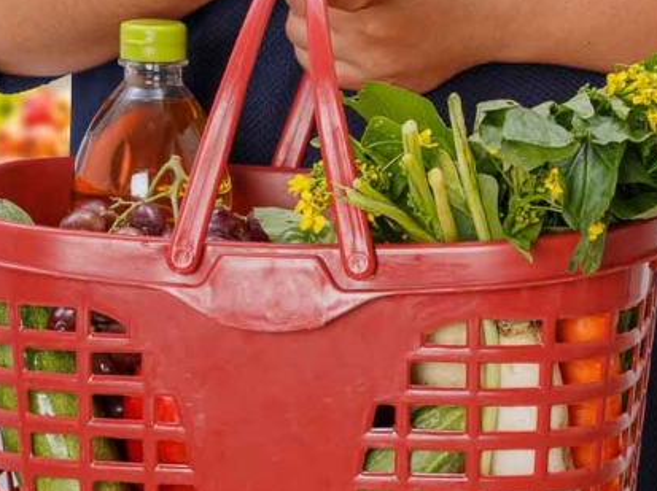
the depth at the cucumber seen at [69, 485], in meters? 1.235 m
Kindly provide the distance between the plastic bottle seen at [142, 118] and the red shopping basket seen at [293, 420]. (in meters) 0.271 m
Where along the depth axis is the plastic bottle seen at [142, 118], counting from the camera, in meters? 1.372 m
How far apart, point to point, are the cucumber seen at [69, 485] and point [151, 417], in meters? 0.078 m
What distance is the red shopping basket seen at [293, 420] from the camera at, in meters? 1.172 m
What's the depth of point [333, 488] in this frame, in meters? 1.180 m
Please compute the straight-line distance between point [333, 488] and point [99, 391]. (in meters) 0.133 m
